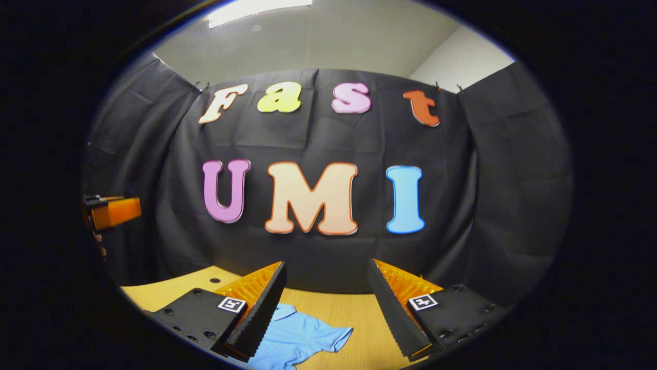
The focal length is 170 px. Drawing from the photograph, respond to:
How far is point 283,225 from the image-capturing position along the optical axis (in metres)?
0.587

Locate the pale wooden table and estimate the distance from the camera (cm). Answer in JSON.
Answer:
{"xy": [354, 311], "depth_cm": 39.8}

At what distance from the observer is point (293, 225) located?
0.589m

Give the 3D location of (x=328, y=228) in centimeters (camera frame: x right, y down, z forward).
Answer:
(-0.2, 16.4, 58.1)

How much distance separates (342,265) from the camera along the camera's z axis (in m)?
0.571

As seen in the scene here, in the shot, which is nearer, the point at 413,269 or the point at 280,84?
the point at 413,269

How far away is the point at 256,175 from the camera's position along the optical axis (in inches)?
23.85

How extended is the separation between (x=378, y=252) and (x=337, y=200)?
0.910 feet

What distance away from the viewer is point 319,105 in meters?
0.621

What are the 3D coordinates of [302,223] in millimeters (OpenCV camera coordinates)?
(-101, 144, 586)

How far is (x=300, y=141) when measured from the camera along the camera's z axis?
1.989ft

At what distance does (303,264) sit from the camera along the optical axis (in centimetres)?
58.0

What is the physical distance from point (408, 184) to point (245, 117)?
771mm

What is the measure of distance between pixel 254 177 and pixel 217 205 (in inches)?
8.71

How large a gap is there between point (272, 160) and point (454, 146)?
2.648 feet

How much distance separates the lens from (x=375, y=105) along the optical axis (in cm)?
61.0
